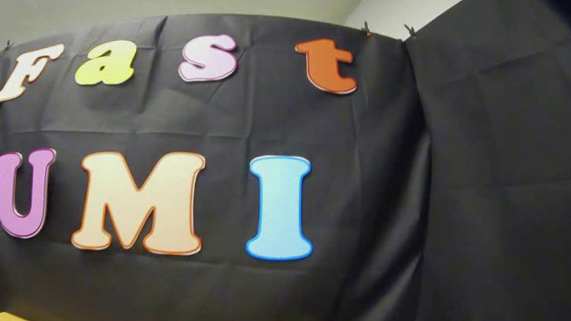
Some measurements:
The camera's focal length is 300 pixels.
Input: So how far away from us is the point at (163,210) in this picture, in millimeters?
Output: 691 millimeters
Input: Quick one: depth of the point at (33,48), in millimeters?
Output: 870 millimeters
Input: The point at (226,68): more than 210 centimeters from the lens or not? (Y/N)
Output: N
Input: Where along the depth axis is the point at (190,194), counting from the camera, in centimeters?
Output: 72.5 centimeters
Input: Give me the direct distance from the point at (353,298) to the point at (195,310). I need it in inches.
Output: 17.9 inches
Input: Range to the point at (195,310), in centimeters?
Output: 61.7 centimeters
